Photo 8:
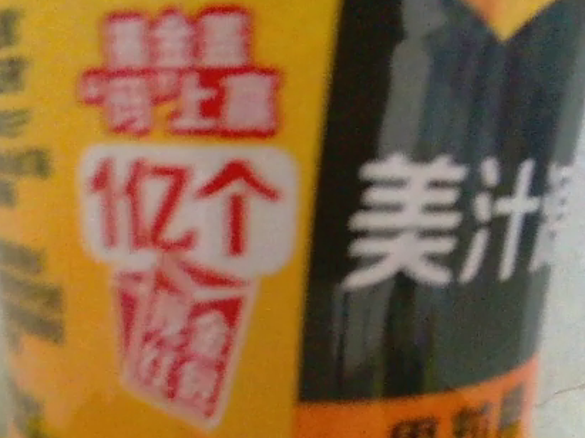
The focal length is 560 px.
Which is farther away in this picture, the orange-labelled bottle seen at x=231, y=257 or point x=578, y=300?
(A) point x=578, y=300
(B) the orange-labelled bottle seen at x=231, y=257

A

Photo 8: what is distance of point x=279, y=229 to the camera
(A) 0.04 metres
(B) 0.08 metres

A

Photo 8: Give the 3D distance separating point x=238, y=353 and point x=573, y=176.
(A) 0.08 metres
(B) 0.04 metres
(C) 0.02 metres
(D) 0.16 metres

A

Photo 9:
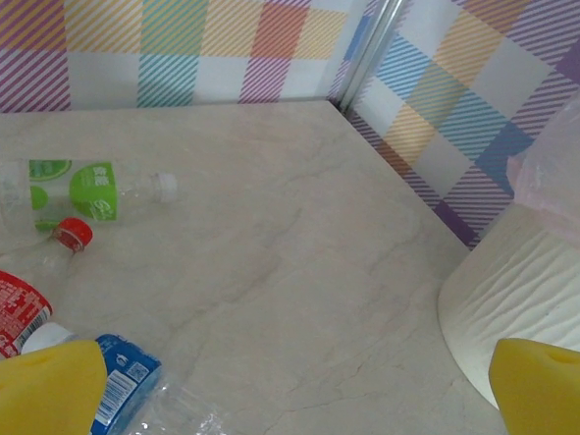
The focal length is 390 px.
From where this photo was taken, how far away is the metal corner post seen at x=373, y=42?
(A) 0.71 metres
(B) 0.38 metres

A

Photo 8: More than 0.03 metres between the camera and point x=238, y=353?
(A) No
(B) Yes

B

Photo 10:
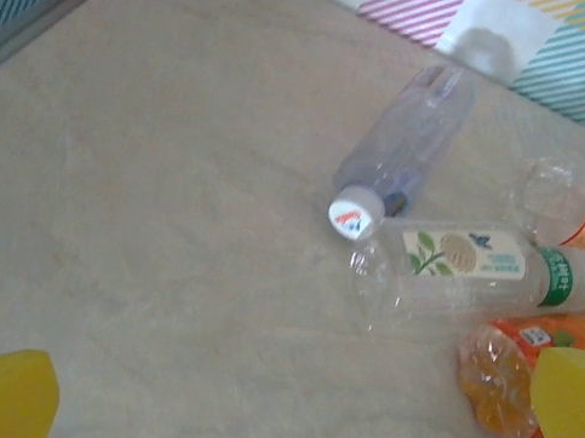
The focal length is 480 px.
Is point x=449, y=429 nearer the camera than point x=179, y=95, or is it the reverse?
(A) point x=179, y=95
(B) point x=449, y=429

B

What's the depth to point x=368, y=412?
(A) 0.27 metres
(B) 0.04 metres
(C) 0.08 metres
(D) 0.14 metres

A

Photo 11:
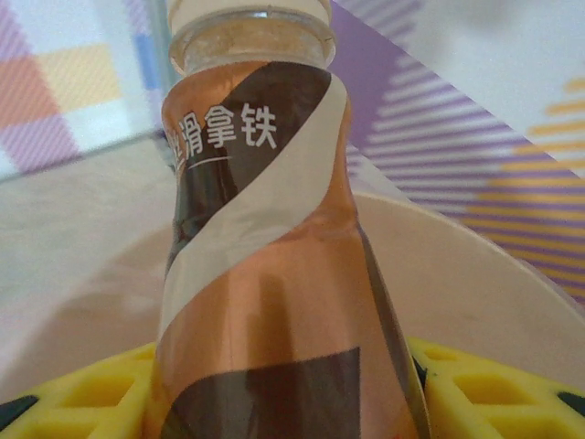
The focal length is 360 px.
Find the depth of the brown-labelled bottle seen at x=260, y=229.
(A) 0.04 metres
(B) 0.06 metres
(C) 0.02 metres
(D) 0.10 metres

B

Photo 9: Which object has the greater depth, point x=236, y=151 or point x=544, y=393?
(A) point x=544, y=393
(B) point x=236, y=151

B

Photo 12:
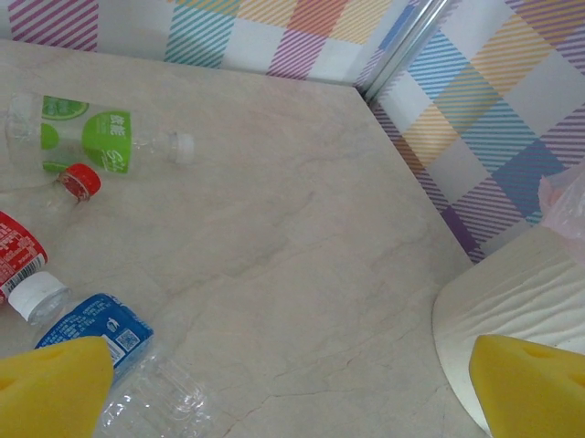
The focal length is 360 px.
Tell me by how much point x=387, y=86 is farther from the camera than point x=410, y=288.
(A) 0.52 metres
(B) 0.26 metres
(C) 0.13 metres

B

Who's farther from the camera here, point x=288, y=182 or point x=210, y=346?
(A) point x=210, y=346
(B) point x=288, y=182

B

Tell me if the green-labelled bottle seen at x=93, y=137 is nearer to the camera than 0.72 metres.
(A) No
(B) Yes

B

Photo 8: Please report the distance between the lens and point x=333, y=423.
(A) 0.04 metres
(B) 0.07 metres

A

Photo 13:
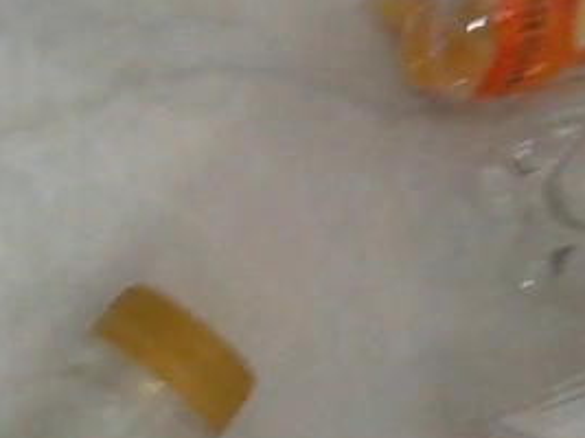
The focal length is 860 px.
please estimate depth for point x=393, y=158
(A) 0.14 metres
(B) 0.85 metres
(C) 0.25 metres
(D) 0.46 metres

C

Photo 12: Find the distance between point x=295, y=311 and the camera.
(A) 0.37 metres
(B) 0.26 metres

A

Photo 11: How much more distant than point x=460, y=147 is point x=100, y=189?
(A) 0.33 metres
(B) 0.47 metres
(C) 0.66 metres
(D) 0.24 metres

A

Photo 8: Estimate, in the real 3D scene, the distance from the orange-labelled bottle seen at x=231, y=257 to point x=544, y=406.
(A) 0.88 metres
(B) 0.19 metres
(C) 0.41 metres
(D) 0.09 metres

D

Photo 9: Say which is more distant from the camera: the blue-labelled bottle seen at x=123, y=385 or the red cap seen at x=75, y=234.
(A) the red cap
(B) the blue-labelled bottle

A

